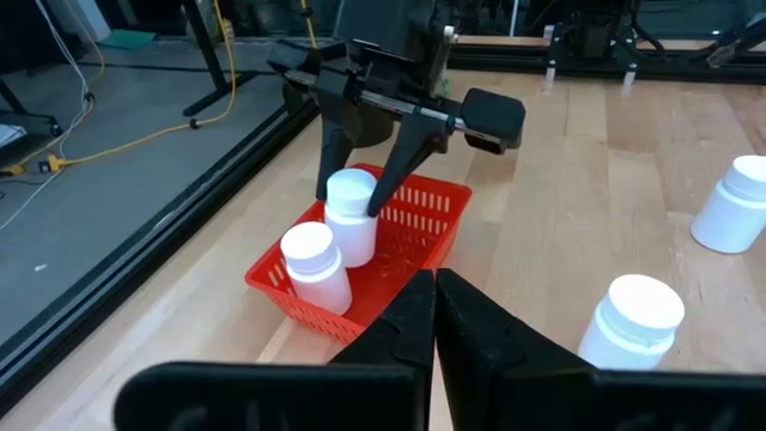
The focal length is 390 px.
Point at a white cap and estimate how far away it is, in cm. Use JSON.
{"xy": [352, 181], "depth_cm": 27.6}
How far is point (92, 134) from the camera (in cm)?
249.4
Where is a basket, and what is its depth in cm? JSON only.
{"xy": [419, 219], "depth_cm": 34.5}
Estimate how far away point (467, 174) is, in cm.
42.3
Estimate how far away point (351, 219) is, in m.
0.28
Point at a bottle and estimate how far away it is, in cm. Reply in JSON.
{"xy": [317, 274], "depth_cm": 26.0}
